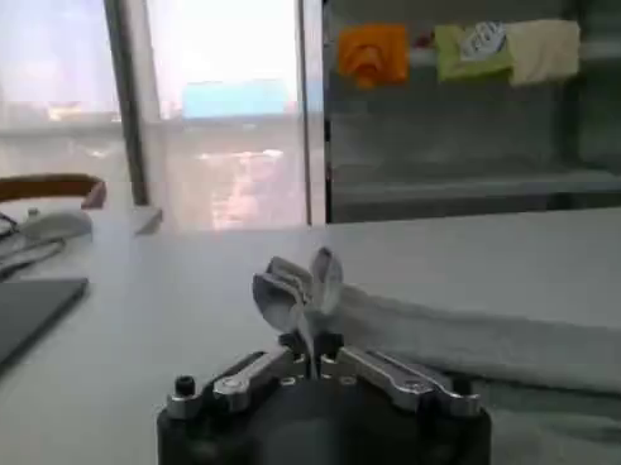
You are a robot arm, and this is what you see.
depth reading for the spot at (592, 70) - 1.4 metres
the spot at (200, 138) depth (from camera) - 1.7 metres
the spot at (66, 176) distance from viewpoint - 1.5 metres
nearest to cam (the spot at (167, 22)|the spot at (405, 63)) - the spot at (405, 63)
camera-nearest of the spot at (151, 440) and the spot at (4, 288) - the spot at (151, 440)
